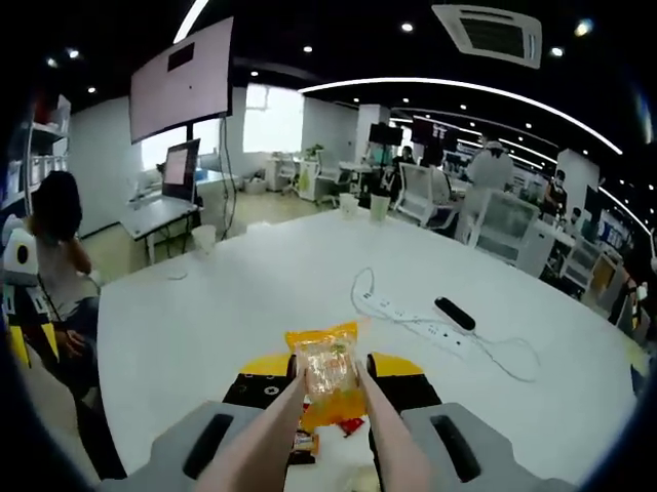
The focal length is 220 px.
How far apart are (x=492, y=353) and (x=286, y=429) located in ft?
1.474

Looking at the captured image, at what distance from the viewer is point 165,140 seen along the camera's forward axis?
2.624 meters

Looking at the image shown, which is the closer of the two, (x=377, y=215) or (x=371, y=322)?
(x=371, y=322)

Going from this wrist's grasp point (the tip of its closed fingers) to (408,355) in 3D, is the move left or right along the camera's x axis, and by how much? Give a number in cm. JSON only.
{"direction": "right", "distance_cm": 12.1}

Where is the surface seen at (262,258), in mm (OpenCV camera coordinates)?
(-193, 15, 581)

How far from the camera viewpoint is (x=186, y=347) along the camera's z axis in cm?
29.3

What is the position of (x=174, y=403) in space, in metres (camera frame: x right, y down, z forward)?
(-0.232, 0.221, 0.196)

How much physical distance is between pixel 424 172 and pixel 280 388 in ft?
6.695

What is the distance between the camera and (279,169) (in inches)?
167.17

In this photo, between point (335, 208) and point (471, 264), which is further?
point (335, 208)

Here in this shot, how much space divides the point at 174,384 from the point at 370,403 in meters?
0.338

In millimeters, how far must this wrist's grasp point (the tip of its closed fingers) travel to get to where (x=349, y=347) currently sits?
5

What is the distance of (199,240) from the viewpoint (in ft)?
1.736

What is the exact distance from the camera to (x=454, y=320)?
1.335ft

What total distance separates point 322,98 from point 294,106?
0.925m

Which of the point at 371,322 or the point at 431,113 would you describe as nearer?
the point at 371,322

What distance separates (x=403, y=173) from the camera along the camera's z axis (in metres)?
2.033

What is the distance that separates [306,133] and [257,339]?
5.667 metres

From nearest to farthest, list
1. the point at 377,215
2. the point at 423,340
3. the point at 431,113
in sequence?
the point at 423,340, the point at 377,215, the point at 431,113

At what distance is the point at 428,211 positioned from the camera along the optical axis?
184.4 cm

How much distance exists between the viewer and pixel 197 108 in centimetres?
45.3

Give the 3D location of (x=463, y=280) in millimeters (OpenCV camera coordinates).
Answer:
(390, 80, 558)

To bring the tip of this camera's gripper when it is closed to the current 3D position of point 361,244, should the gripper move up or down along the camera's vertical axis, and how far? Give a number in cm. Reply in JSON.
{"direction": "up", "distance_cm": 8.5}

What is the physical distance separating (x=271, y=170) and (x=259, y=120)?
132.8cm

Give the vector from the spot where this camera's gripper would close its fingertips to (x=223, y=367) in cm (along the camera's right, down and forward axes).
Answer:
(-18.4, 12.6, 15.1)

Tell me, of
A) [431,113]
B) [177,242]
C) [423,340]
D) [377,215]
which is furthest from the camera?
[431,113]

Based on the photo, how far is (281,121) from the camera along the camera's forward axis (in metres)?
4.433
